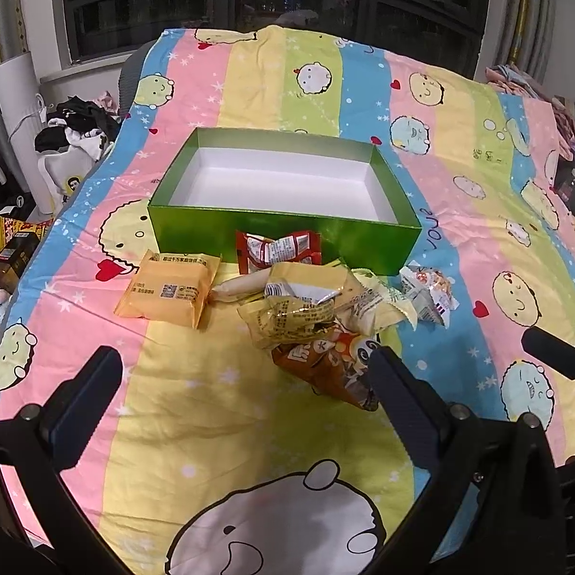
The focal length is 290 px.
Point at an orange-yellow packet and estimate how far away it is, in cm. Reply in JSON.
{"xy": [169, 288], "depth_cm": 26.0}
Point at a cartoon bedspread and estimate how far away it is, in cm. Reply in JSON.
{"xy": [214, 461], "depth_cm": 18.1}
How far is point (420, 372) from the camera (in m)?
0.227
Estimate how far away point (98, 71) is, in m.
0.867
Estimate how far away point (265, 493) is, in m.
0.163
